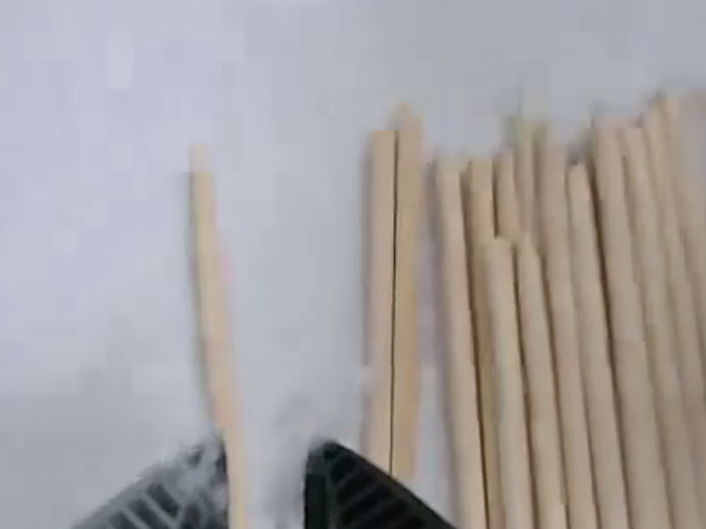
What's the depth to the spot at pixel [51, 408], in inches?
7.4
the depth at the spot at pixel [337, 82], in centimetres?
19.6
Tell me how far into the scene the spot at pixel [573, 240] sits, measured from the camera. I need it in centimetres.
19.1
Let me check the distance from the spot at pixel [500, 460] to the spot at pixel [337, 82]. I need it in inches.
3.8
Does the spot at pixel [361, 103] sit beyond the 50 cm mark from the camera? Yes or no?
No
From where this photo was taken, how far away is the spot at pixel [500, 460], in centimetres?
18.0
